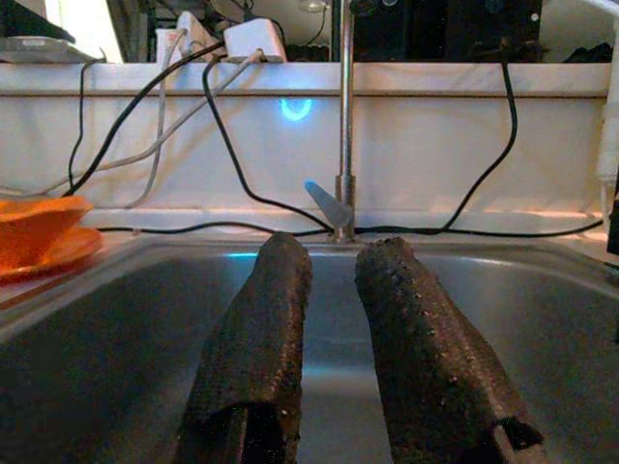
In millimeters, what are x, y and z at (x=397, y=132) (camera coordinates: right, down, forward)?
(123, -128, 533)

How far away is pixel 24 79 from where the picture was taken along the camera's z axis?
1.698ft

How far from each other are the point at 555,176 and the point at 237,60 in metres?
0.457

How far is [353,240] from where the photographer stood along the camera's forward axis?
0.498 meters

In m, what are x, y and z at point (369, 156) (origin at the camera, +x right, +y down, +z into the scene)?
(0.085, -0.098, 0.541)

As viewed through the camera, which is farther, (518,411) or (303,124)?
(303,124)

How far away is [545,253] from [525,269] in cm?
5.1

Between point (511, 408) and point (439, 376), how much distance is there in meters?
0.010

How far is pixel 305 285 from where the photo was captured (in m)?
0.087

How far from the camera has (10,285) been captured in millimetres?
324

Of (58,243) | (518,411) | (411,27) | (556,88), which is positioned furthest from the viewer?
(411,27)

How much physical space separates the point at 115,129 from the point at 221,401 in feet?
1.580

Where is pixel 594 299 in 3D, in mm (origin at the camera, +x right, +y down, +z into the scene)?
(257, 66, 345)

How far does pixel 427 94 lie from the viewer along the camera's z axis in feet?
1.681

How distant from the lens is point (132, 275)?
0.391 metres

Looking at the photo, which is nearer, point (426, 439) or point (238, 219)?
point (426, 439)

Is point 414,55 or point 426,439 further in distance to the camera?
point 414,55

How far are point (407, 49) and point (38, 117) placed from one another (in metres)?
0.541

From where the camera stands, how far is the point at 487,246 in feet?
1.577

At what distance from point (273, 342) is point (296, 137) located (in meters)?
0.490

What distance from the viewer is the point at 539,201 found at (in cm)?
54.3

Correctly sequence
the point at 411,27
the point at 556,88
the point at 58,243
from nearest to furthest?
1. the point at 58,243
2. the point at 556,88
3. the point at 411,27

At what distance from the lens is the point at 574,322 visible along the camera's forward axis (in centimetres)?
35.9
